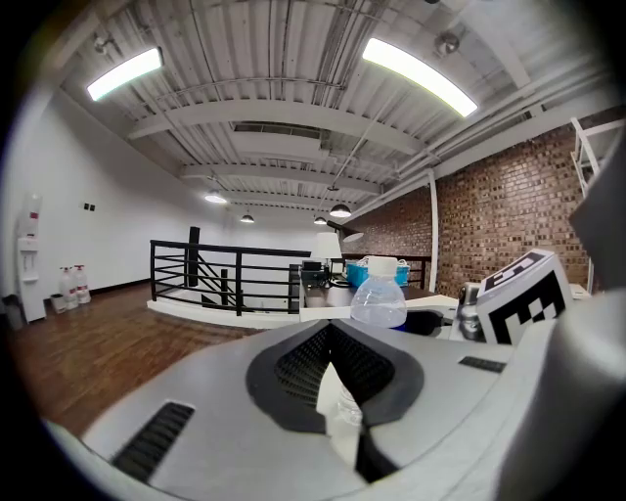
Input: Which of the surface at [371, 234] or the surface at [236, 169] is the shorter distance from the camera?
Output: The surface at [236, 169].
Input: Which of the surface at [403, 279] or the surface at [276, 152] is the shorter distance from the camera?
Output: The surface at [403, 279].
Input: Which of the surface at [217, 283] or the surface at [242, 192] is the shorter distance from the camera?
Output: The surface at [217, 283].
Input: How far do you reckon the surface at [371, 234] is from the surface at [357, 227]?
Output: Around 0.90 m.
Input: How far is the surface at [357, 227] from where the picture was taken?
Output: Around 4.92 m.
Input: Please give distance of the surface at [236, 169] from the surface at [242, 192].
Output: Around 1.56 m.
